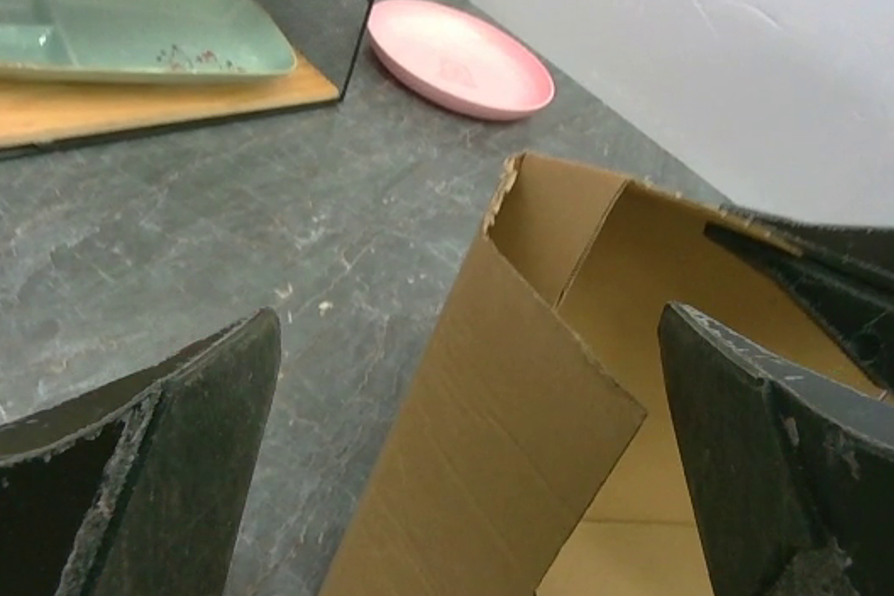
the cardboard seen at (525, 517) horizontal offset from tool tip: Right 0.5 in
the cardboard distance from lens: 6.2 in
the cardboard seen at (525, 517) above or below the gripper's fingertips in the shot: Below
